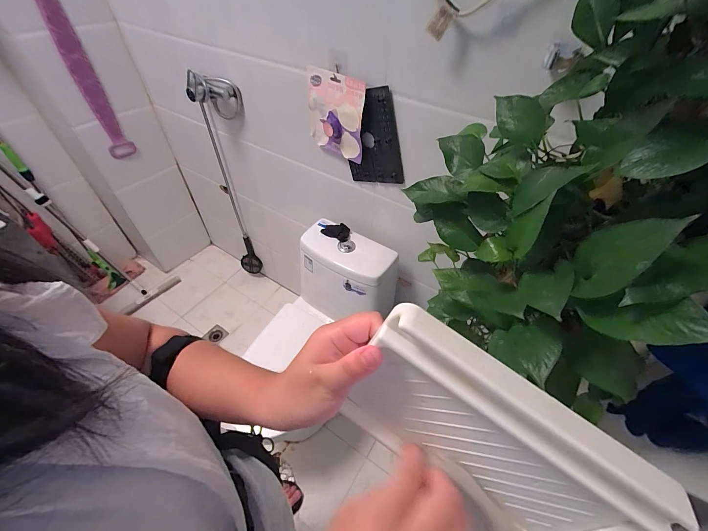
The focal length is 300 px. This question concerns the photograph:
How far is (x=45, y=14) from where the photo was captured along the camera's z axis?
42.09 inches

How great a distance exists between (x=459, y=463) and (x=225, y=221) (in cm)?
181.3

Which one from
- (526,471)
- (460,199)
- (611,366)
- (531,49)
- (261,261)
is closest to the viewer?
(526,471)

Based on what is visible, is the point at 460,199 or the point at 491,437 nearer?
the point at 491,437

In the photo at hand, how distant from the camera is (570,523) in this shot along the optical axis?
22.8 cm

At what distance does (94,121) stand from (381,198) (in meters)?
1.356

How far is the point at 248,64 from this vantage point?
0.986 metres

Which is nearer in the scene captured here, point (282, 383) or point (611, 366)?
point (282, 383)

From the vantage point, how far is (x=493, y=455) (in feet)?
0.758

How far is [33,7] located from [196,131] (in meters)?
0.581

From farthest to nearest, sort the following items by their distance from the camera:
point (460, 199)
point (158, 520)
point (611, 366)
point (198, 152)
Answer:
point (198, 152)
point (460, 199)
point (611, 366)
point (158, 520)

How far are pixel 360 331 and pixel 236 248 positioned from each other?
6.122 ft

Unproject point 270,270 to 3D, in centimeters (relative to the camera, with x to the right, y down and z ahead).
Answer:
(-51.2, 2.9, 185.6)

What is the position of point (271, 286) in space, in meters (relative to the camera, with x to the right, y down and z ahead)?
(-0.517, 0.133, 1.895)

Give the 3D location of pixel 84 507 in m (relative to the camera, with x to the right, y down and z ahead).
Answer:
(-0.139, 0.125, 0.156)

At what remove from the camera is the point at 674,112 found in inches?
9.55

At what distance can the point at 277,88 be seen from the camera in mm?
994

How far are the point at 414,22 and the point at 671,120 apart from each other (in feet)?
1.852

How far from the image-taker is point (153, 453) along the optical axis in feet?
0.617

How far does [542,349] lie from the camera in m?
0.323

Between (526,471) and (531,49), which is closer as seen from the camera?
(526,471)

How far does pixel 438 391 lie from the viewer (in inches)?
8.86

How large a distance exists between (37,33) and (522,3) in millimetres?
1570
